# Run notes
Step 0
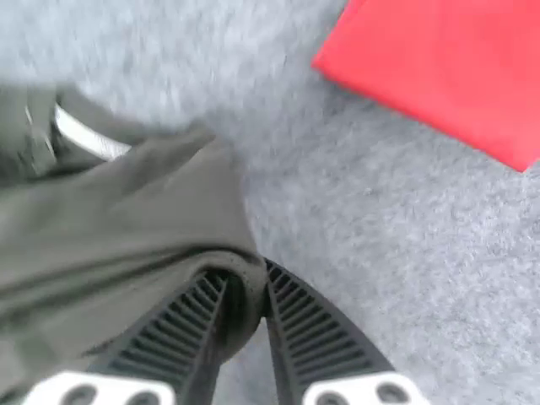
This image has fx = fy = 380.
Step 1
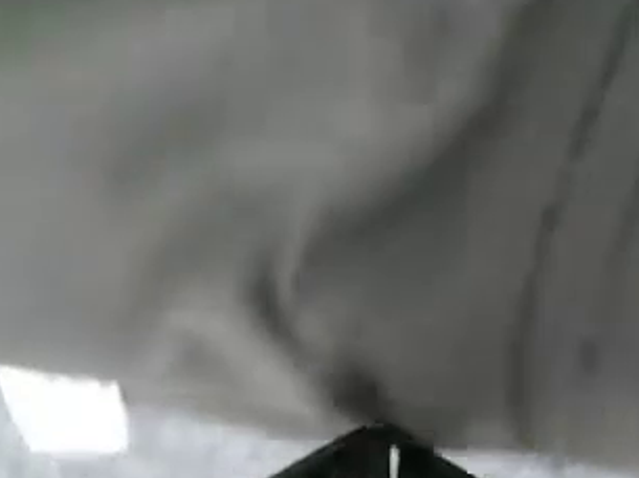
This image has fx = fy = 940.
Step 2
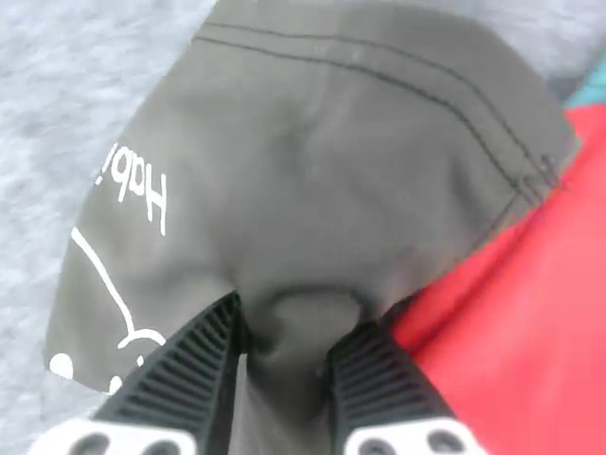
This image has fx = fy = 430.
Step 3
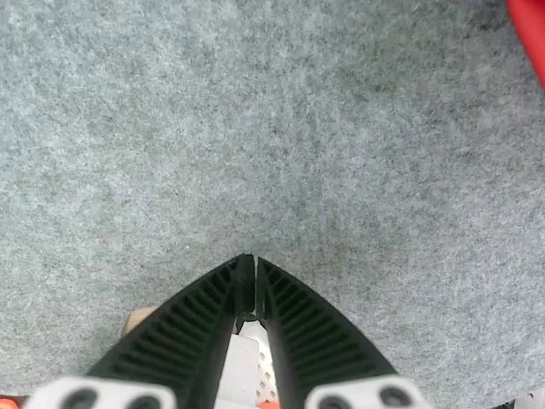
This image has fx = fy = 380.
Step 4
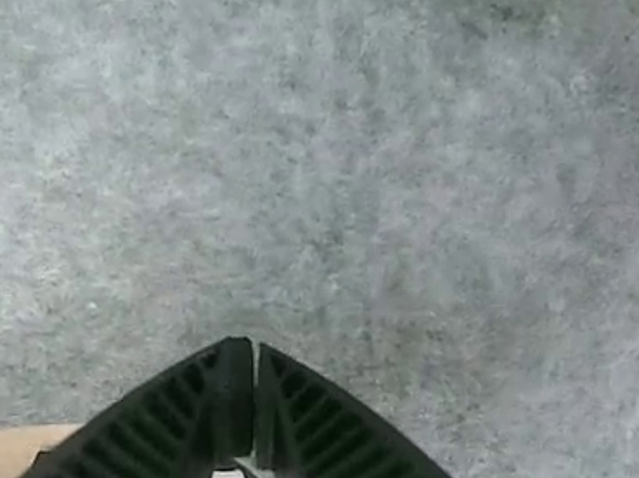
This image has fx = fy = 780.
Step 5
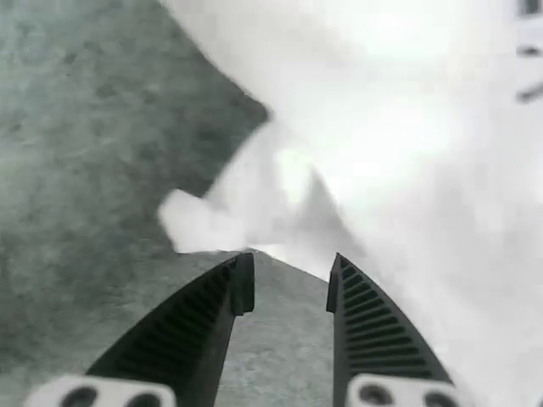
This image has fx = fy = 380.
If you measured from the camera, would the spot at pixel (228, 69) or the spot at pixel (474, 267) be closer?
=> spot at pixel (228, 69)
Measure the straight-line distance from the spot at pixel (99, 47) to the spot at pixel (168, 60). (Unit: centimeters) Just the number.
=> 2.4
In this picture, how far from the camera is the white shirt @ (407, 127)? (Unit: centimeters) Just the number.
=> 14.7
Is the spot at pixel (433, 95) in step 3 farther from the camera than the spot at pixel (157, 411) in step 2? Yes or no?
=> yes
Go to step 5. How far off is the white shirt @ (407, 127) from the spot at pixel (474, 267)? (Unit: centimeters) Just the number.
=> 7.1
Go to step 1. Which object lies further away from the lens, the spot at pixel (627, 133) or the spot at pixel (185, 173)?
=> spot at pixel (185, 173)
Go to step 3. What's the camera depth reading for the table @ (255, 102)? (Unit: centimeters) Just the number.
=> 19.7
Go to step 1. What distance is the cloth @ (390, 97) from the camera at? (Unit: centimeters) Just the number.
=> 13.0
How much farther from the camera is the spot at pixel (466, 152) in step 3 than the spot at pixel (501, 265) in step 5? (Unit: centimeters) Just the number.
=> 3.5
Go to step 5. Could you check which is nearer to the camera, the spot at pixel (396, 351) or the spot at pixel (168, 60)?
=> spot at pixel (396, 351)
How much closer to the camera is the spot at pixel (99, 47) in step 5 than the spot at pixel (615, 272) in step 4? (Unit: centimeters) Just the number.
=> 8.4
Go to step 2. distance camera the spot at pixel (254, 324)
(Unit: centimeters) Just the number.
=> 11.6
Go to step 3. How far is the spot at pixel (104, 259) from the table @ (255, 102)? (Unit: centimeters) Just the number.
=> 13.4
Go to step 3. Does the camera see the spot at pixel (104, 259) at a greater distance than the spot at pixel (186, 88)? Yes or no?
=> yes
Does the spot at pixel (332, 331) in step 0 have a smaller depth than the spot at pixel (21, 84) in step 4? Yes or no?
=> yes
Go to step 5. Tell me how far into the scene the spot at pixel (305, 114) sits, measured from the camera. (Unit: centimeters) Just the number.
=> 14.3
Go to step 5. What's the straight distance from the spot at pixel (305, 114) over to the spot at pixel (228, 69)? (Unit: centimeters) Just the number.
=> 3.2
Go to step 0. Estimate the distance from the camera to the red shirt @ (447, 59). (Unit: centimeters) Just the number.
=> 23.8
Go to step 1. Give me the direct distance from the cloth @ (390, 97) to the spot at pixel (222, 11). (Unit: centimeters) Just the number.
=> 2.4
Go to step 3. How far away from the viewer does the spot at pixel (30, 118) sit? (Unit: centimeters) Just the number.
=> 20.4
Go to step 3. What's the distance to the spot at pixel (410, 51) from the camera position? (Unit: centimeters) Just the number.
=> 18.5
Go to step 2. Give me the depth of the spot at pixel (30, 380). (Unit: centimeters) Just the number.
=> 19.2
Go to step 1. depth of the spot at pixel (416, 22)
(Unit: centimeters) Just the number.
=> 12.3
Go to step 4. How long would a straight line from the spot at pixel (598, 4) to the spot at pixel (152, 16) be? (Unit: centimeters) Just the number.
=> 11.1
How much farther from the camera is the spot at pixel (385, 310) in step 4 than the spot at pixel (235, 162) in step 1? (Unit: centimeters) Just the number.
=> 8.4
